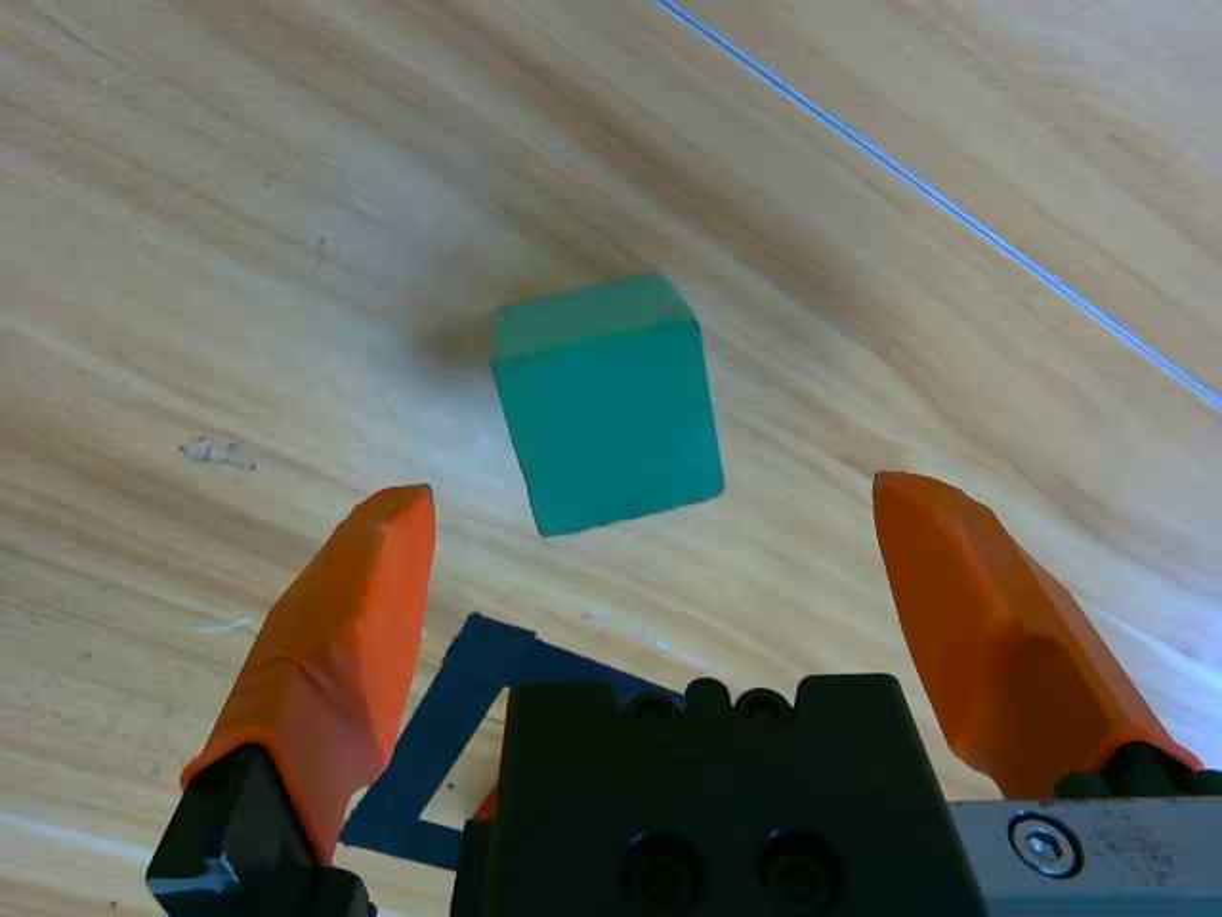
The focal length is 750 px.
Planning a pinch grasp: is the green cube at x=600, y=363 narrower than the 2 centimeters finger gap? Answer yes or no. No
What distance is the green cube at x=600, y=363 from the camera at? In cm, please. About 14.3 centimeters
